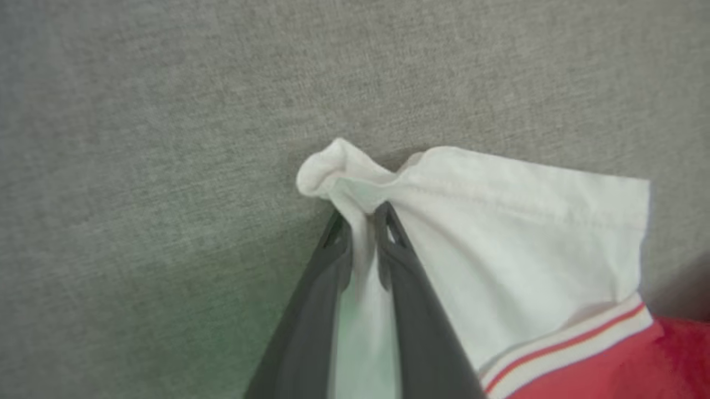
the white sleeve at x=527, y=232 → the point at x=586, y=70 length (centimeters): 7
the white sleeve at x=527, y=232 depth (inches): 4
